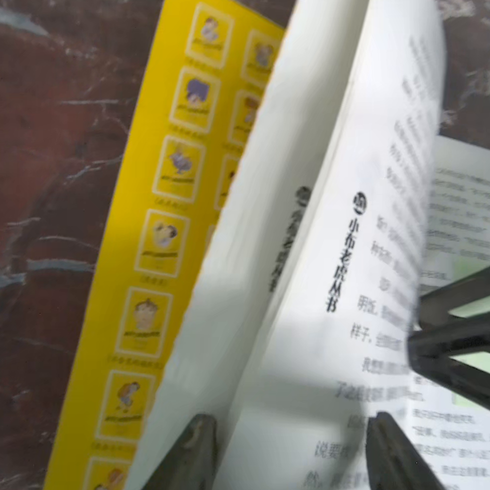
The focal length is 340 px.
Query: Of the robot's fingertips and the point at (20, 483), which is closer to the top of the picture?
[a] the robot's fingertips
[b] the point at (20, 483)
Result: [a] the robot's fingertips
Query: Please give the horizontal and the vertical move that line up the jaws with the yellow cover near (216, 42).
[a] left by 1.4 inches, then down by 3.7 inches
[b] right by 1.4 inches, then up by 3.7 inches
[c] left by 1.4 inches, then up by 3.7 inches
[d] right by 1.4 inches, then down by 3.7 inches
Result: [c] left by 1.4 inches, then up by 3.7 inches
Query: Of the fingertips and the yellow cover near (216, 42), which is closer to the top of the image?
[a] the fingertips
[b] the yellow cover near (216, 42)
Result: [b] the yellow cover near (216, 42)
